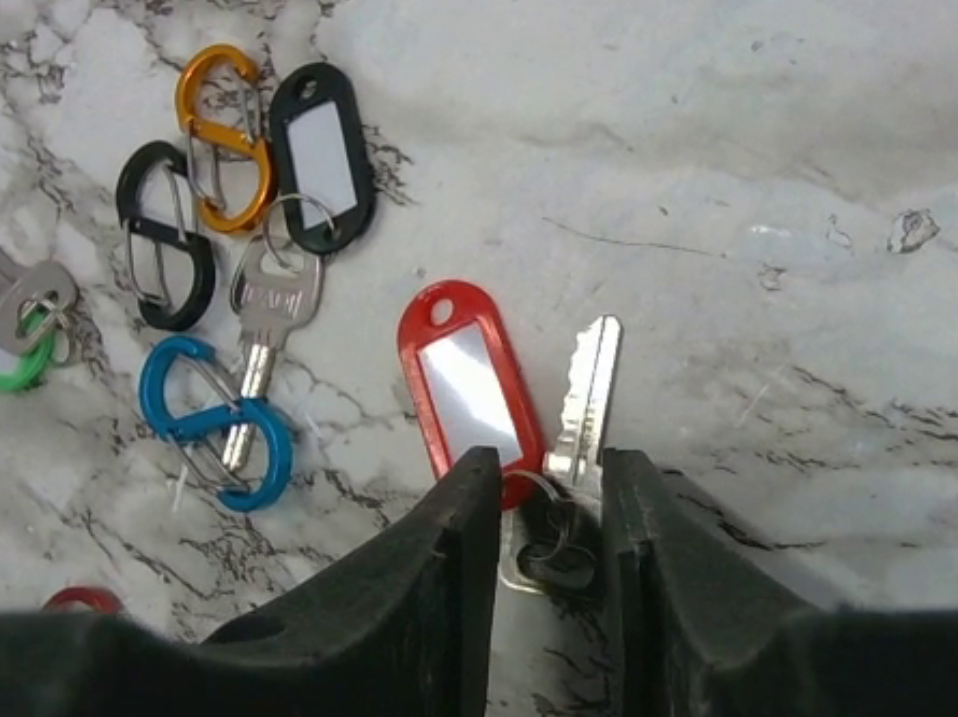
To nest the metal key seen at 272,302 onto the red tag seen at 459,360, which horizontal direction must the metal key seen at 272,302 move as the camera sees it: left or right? right
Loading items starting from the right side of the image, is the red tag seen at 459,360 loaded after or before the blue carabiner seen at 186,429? before
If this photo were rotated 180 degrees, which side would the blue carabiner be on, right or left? right
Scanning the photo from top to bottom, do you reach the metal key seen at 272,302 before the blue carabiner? yes
